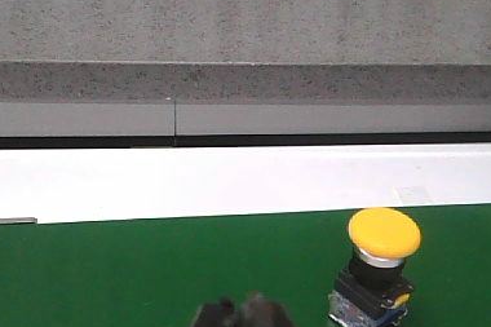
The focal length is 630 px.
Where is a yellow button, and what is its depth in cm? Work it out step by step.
Pixel: (383, 233)
Edges: (349, 233), (420, 233)
Size in the image = 420 − 349 = 71 px
Physical size ≈ 3.7 cm
Depth = focal length × physical size ÷ size in the image = 630 × 3.7 ÷ 71 = 32.8 cm
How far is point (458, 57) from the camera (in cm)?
60.8
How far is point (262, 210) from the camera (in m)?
0.570
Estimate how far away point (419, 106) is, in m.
0.645
